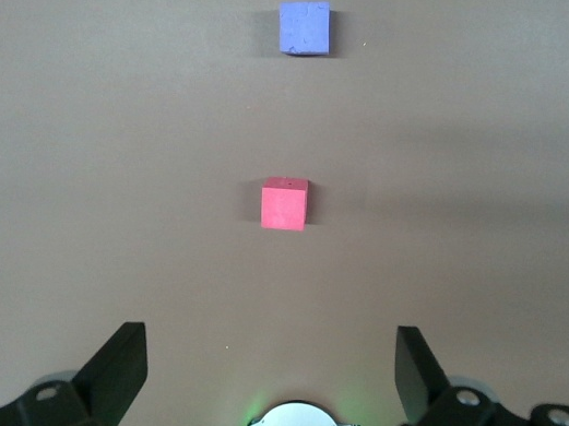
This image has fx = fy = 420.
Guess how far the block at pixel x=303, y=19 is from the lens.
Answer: It's 521 mm away.
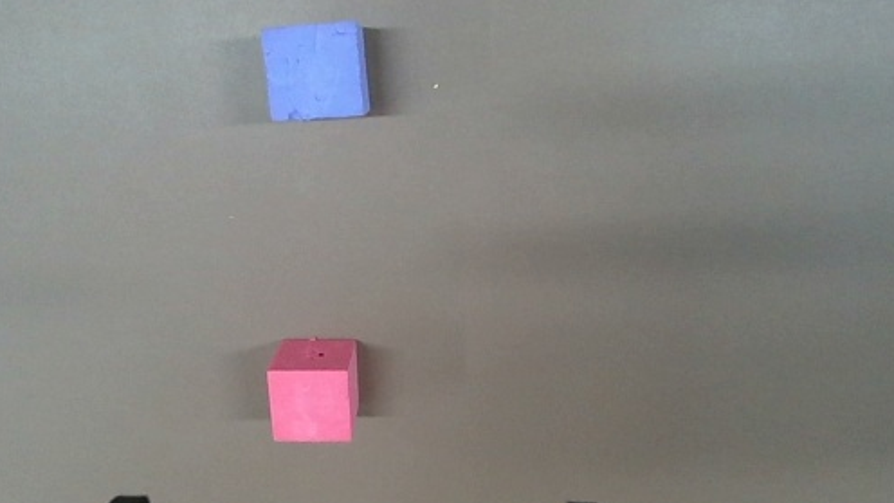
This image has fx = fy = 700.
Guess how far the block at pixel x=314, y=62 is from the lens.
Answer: It's 448 mm away.
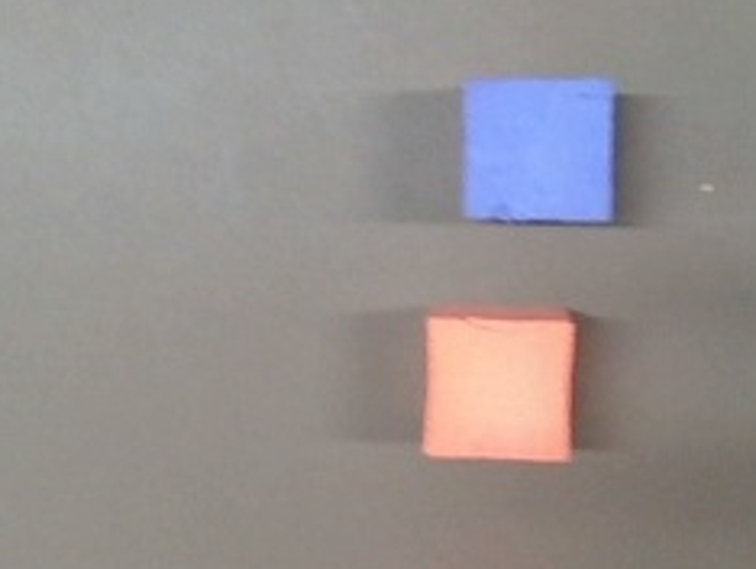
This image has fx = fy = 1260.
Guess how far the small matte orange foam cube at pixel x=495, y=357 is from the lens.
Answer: It's 550 mm away.
